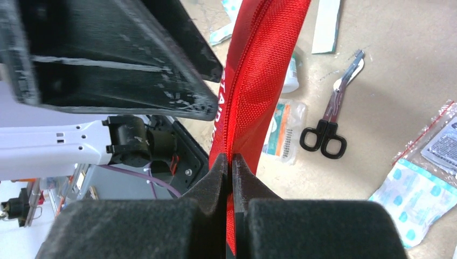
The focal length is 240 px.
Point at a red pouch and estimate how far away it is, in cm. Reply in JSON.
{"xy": [270, 19], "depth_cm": 11.1}
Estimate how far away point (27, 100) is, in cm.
9.5
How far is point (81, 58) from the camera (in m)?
0.10
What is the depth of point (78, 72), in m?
0.10
